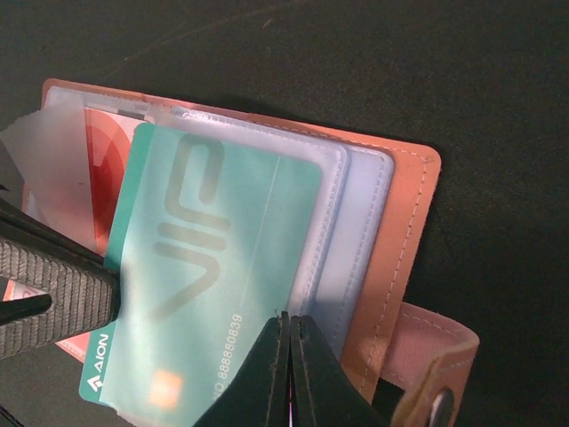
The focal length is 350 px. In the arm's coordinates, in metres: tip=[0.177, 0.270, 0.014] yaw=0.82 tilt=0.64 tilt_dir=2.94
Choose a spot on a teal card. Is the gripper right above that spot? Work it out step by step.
Teal card: pixel (212, 217)
Spot straight below the gripper: (290, 335)
Offset right in the picture ≈ -0.021 m
Offset up in the picture ≈ 0.033 m
Picture right, in the arm's axes = (cos(yaw), sin(yaw)) = (cos(0.82), sin(0.82)) = (0.682, 0.731)
Picture up, in the arm's axes = (-sin(yaw), cos(yaw)) = (-0.731, 0.682)
Move = offset right * picture right + offset up * picture up = -0.021 * (0.682, 0.731) + 0.033 * (-0.731, 0.682) = (-0.038, 0.007) m
Target = tip + move = (0.177, 0.270) + (-0.038, 0.007) = (0.139, 0.277) m
Length of the move = sqrt((-0.038)^2 + 0.007^2) = 0.039 m
Lined up (within 0.02 m)? 0.039 >= 0.02, so no
